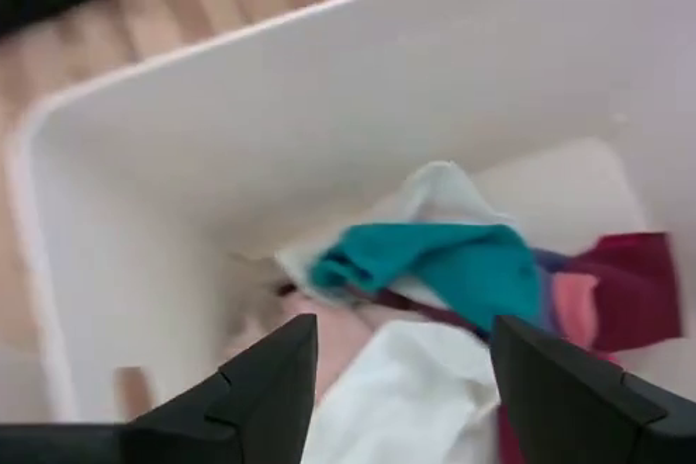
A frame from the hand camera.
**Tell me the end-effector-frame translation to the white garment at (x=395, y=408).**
0.4cm to the right, 9.1cm down, 8.9cm forward

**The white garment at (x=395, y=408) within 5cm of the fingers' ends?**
Nope

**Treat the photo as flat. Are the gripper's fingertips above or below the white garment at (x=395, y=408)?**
Above

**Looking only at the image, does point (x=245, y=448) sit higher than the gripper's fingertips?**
Nope

